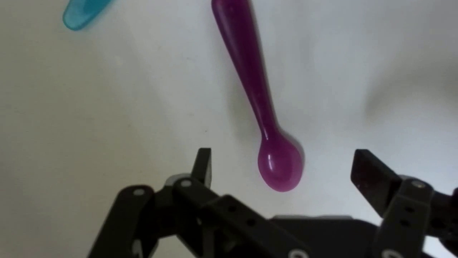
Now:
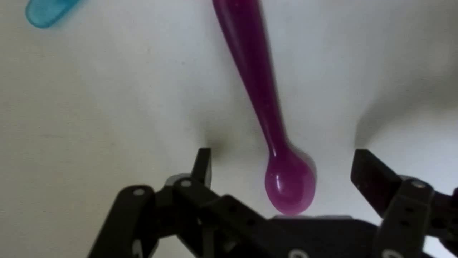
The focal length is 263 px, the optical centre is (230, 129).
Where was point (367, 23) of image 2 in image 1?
[345, 24]
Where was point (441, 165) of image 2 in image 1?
[419, 150]
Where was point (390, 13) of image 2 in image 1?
[365, 15]
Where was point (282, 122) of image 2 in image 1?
[272, 109]
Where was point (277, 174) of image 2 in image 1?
[268, 155]
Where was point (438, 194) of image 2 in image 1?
on the gripper
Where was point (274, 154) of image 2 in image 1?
[266, 138]
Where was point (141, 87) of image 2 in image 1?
[153, 78]
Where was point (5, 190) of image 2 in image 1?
[43, 163]
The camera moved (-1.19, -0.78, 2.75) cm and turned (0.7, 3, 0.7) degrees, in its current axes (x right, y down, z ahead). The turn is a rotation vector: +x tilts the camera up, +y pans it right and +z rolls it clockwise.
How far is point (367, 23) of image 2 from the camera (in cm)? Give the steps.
Match in image 1: (345, 24)
Lens distortion: small
Corrected for the turn = (345, 24) rotated by (-0.7, -3, -0.7) degrees = (327, 29)
Parallax in x = 327 - 367 = -40 px
Pixels from centre = 327 - 230 = 97 px
Depth = (focal length × move right - pixels from centre × move ahead) / parallax = (263 × (-1.19) - 97 × 2.75) / (-40) = (-312.97 - 266.75) / (-40) = -579.72 / (-40) = 14.5 cm
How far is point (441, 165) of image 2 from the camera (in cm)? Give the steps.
Match in image 1: (419, 150)
Lens distortion: small
Corrected for the turn = (419, 150) rotated by (-0.7, -3, -0.7) degrees = (399, 150)
Parallax in x = 399 - 441 = -42 px
Pixels from centre = 399 - 230 = 169 px
Depth = (focal length × move right - pixels from centre × move ahead) / parallax = (263 × (-1.19) - 169 × 2.75) / (-42) = (-312.97 - 464.75) / (-42) = -777.72 / (-42) = 18.5 cm
